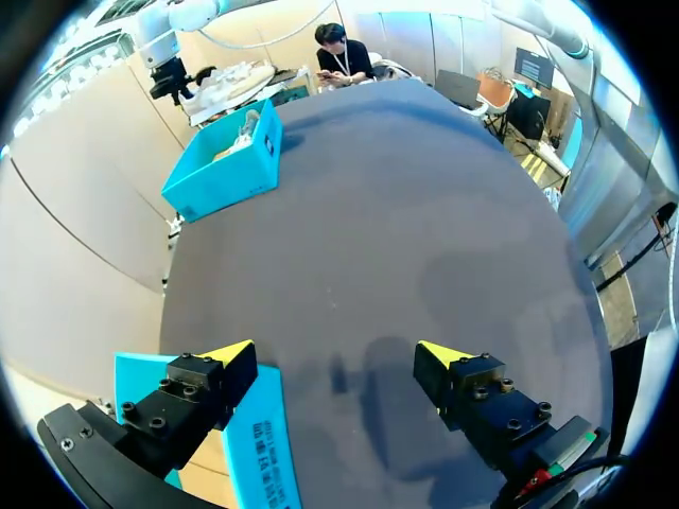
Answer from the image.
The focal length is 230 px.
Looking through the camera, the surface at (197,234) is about 0.519 meters away.
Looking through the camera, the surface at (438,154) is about 0.469 meters away.
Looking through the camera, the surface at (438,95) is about 0.644 meters away.
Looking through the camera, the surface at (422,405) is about 0.247 meters away.
